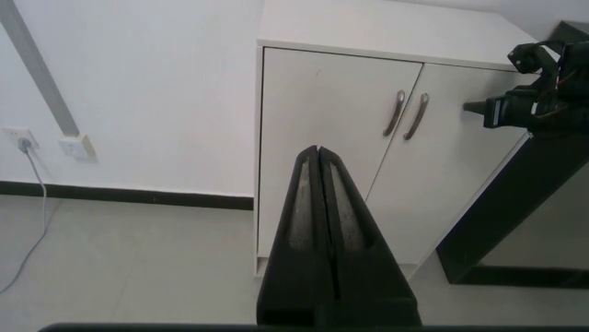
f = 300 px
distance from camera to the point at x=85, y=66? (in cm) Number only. 79.1
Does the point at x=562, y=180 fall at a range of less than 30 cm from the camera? No.
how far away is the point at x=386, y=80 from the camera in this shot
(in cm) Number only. 50.0
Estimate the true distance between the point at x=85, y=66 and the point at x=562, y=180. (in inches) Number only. 47.6
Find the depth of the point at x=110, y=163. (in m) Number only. 1.041
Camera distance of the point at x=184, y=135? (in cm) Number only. 95.3
